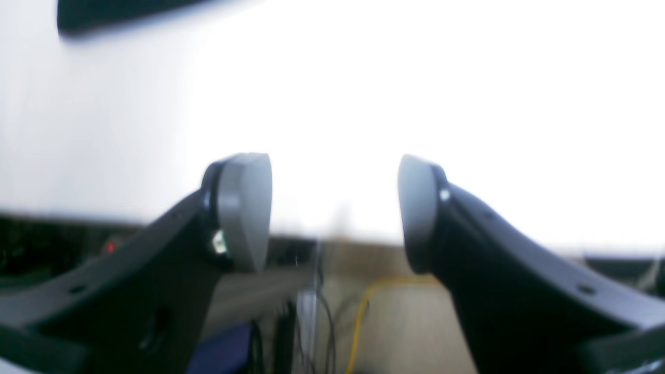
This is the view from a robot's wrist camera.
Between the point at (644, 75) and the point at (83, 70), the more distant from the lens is the point at (83, 70).
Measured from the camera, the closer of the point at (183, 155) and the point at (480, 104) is the point at (480, 104).
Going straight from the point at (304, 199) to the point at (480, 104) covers 0.124 meters.
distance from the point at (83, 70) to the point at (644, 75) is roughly 0.387 meters
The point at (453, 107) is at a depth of 0.177 meters.
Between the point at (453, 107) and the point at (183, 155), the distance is 0.185 meters.
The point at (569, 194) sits 0.162 meters from the camera.
